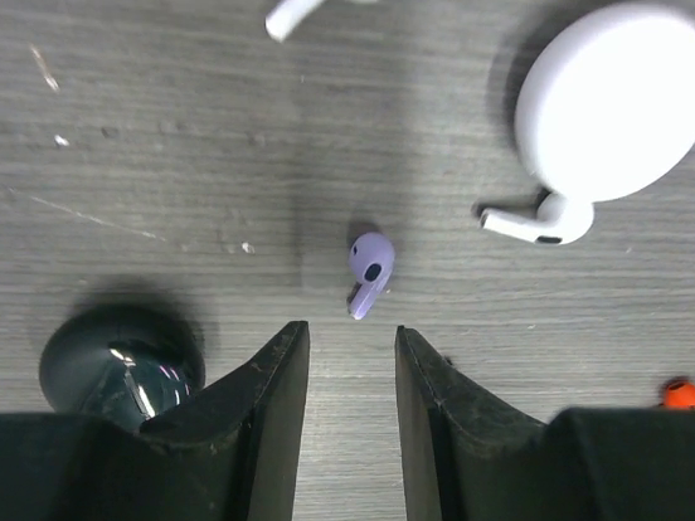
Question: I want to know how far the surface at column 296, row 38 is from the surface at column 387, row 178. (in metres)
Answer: 0.045 m

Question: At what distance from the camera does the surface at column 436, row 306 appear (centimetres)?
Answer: 17.1 cm

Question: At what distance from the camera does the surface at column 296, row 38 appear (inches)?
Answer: 4.8 in

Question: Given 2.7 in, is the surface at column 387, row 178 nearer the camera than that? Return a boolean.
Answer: false

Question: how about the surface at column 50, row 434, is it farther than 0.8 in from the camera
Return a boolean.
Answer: true

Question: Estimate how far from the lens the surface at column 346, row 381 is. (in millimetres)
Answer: 185 mm

